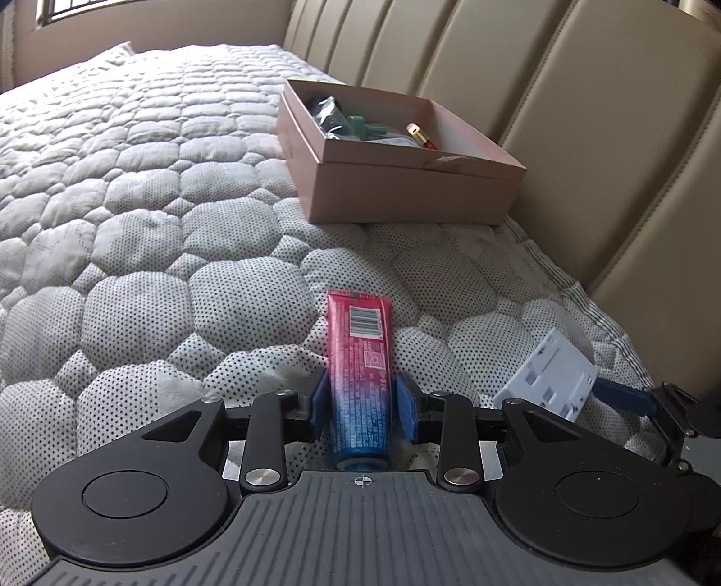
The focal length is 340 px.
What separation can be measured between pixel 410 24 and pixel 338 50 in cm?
29.0

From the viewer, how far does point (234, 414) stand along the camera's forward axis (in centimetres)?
9.0

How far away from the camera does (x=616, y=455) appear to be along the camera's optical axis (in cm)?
5.5

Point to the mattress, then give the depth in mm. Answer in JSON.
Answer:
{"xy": [135, 252], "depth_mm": 192}

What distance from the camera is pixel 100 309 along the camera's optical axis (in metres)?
0.154

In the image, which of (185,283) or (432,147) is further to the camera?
(432,147)

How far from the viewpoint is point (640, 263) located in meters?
0.230

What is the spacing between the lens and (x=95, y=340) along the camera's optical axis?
14.1cm

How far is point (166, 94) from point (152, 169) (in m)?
0.314

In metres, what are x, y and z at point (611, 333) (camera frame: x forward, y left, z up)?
(0.248, -0.232, -0.034)

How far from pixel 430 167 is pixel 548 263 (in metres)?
0.168

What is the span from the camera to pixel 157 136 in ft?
1.031

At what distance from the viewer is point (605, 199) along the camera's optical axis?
25.0 centimetres

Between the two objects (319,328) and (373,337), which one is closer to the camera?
(373,337)

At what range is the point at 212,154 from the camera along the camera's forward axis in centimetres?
30.0

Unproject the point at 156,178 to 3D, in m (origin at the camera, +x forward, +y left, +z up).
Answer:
(0.252, 0.186, 0.108)

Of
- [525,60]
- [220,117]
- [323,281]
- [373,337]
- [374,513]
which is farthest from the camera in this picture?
[220,117]

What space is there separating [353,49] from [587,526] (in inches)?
31.93

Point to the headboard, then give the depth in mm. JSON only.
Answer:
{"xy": [585, 112], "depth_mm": 245}
